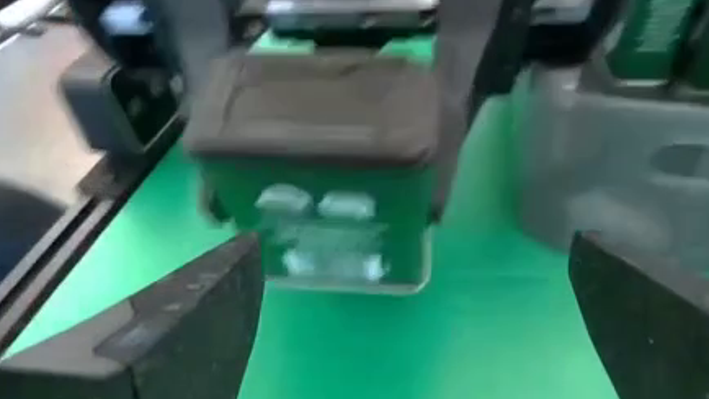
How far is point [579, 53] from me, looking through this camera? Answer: 0.178 m
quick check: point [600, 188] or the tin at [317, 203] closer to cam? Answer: The tin at [317, 203]
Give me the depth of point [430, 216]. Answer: 0.131 m
